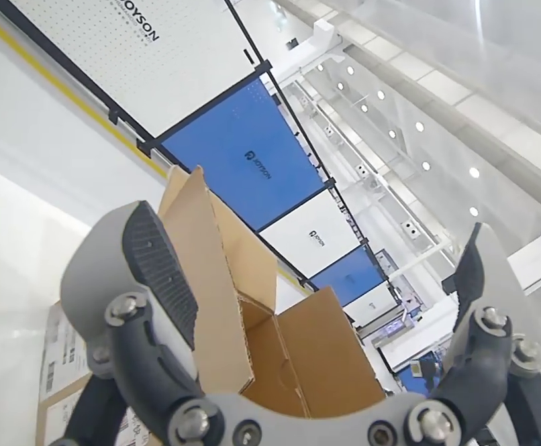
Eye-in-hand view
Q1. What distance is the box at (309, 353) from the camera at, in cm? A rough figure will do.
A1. 53 centimetres.

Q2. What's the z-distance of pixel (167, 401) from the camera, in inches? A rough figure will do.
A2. 3 inches.

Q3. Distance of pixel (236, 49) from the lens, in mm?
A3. 2261 millimetres.

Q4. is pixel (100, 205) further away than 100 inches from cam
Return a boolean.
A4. False

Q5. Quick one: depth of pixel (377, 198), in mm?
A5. 7018 millimetres.

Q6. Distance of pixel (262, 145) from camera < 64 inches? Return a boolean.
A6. False

